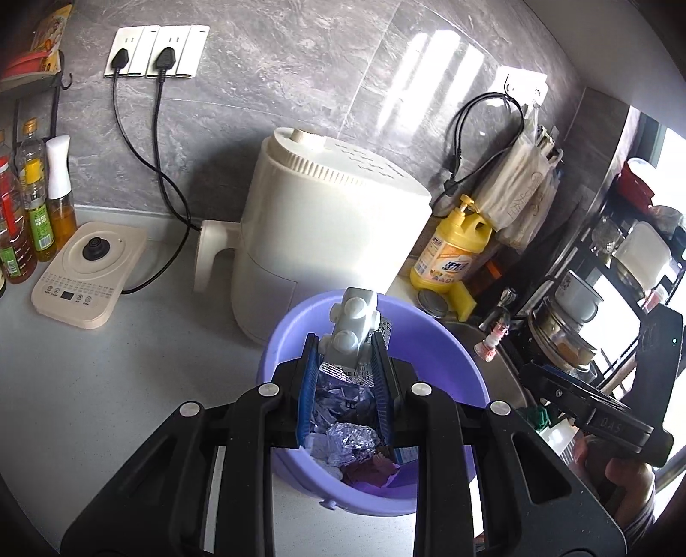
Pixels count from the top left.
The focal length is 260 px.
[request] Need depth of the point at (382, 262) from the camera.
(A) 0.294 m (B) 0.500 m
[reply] (A) 0.294 m
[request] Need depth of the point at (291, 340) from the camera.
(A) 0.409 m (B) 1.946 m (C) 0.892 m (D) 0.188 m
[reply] (D) 0.188 m
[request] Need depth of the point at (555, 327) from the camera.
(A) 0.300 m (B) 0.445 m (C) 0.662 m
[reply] (B) 0.445 m
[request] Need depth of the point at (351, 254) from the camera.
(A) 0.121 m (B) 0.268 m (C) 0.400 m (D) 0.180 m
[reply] (B) 0.268 m
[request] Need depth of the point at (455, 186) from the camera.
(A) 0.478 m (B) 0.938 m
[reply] (A) 0.478 m
